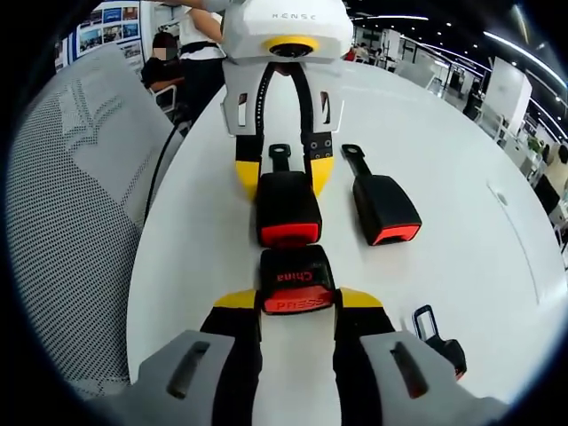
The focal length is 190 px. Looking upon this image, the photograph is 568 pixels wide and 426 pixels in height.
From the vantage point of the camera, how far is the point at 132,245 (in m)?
0.163

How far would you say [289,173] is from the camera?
17.3 cm

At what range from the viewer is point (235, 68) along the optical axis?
10.2cm

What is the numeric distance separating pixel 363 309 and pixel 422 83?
4.769ft

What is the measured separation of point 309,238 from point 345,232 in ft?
0.137

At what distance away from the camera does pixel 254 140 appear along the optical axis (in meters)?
0.140

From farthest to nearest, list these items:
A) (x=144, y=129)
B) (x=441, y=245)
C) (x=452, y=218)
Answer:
(x=144, y=129)
(x=452, y=218)
(x=441, y=245)

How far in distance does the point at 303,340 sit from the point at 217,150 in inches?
9.99

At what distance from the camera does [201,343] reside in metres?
0.053

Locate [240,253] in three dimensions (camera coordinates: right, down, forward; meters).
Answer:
(-0.042, 0.036, 0.151)

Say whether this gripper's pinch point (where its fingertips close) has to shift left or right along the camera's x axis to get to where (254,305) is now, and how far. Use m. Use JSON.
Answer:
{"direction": "left", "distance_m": 0.023}

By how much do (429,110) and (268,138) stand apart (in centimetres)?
60.8

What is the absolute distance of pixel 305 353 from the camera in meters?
0.102

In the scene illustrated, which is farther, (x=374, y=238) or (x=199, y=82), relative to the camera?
(x=199, y=82)

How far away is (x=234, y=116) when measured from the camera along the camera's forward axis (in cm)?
12.6

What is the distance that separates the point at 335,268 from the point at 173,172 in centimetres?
23.3

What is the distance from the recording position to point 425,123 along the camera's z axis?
353mm

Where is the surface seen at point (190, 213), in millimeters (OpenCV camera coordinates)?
(-105, 3, 177)

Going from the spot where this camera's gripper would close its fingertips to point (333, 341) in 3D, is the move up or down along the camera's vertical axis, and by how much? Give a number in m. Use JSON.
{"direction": "down", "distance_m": 0.031}

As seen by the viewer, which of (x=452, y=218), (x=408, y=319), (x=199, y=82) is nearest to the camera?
(x=408, y=319)

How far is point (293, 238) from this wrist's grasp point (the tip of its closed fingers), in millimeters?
44

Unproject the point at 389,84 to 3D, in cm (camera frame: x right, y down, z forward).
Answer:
(43.3, -55.2, 60.2)

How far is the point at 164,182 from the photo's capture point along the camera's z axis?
0.682ft

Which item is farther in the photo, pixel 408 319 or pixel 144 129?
pixel 144 129

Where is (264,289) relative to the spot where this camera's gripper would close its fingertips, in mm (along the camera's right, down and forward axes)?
(-21, -11, -14)

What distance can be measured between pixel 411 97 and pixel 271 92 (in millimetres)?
549

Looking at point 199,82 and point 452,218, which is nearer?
point 452,218
